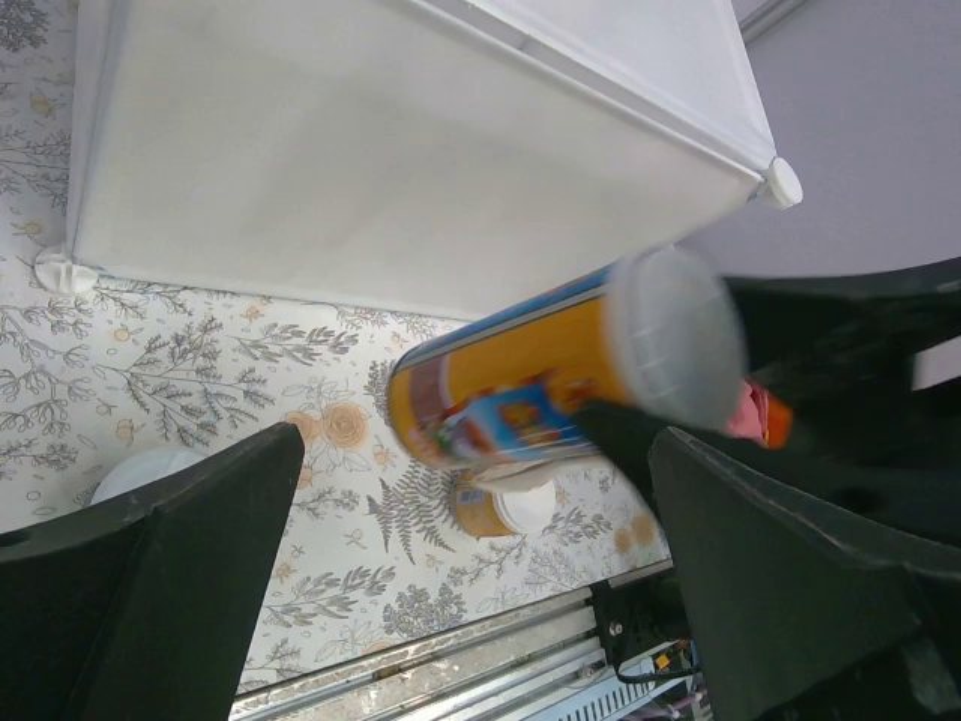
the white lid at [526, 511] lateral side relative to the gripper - right
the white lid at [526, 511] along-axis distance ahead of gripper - 139 millimeters
